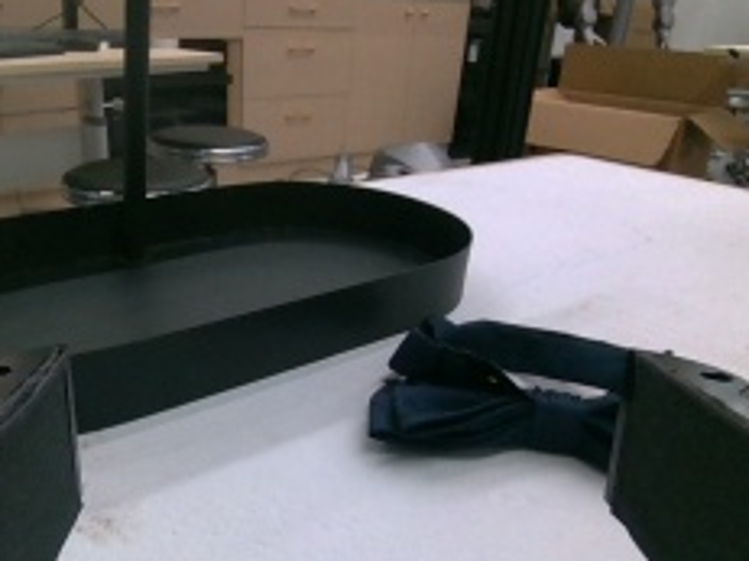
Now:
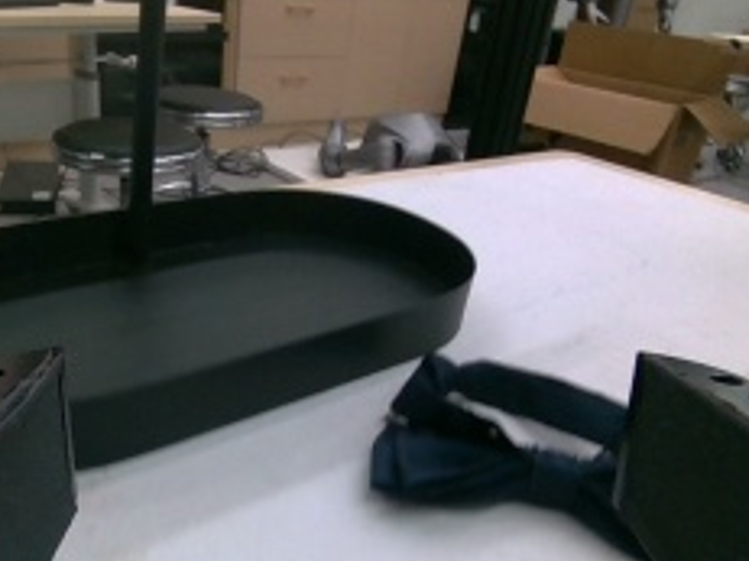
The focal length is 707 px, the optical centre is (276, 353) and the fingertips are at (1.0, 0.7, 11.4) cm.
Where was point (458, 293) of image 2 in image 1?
[455, 261]
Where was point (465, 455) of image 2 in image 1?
[464, 399]
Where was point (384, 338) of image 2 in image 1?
[380, 308]
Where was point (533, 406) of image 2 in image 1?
[535, 360]
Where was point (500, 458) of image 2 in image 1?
[501, 400]
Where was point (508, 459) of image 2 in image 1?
[509, 401]
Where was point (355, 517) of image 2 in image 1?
[353, 465]
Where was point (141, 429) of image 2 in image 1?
[134, 391]
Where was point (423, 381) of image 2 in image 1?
[419, 337]
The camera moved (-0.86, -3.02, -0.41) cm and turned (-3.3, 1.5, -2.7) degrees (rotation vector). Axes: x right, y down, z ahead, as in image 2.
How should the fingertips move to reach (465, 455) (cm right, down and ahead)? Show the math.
Same point in image 1: (464, 399)
Lens distortion: small
Without the rotation = (464, 399) rotated by (3.3, -1.5, 2.7) degrees = (442, 366)
Parallax in y = 366 - 455 = -89 px
Pixels from centre = 366 - 353 = 13 px
Depth = (focal length · move down - pixels from centre · move ahead) / parallax = (707 · (-3.02) - 13 · (-0.41)) / (-89) = (-2135.14 - (-5.33)) / (-89) = -2129.81 / (-89) = 23.9 cm
Right of the camera = (x - centre x) · depth / focal length = (465 - 276) · 23.9 / 707 = 6.4 cm
Down from the camera = (y - centre y) · depth / focal length = (455 - 353) · 23.9 / 707 = 3.4 cm
From the fingertips = (right, down, depth) - fingertips = (6.4, 3.4, 23.9) - (1.0, 0.7, 11.4) = (5.4, 2.7, 12.5) cm
Between the fingers? no
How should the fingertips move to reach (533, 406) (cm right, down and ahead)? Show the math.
Same point in image 1: (535, 360)
Lens distortion: small
Without the rotation = (535, 360) rotated by (3.3, -1.5, 2.7) degrees = (515, 331)
Parallax in y = 331 - 406 = -75 px
Pixels from centre = 331 - 353 = -22 px
Depth = (focal length · move down - pixels from centre · move ahead) / parallax = (707 · (-3.02) - (-22) · (-0.41)) / (-75) = (-2135.14 - 9.02) / (-75) = -2144.16 / (-75) = 28.6 cm
Right of the camera = (x - centre x) · depth / focal length = (533 - 276) · 28.6 / 707 = 10.4 cm
Down from the camera = (y - centre y) · depth / focal length = (406 - 353) · 28.6 / 707 = 2.1 cm
From the fingertips = (right, down, depth) - fingertips = (10.4, 2.1, 28.6) - (1.0, 0.7, 11.4) = (9.4, 1.4, 17.2) cm
Between the fingers? no
